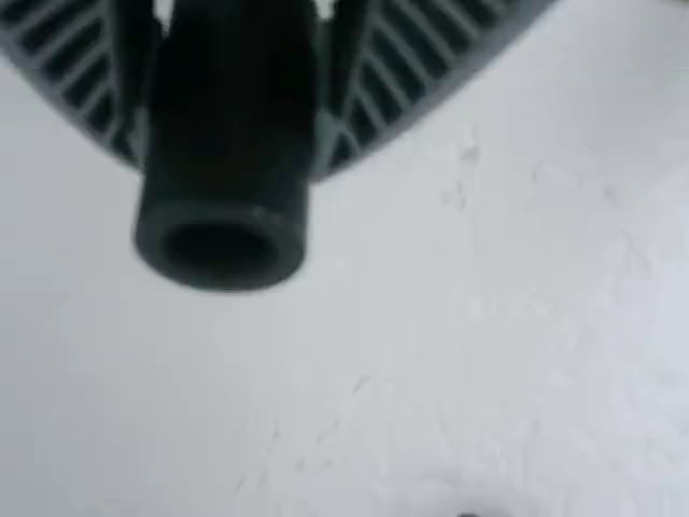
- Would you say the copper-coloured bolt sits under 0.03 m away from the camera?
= not found
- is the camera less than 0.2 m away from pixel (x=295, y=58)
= yes
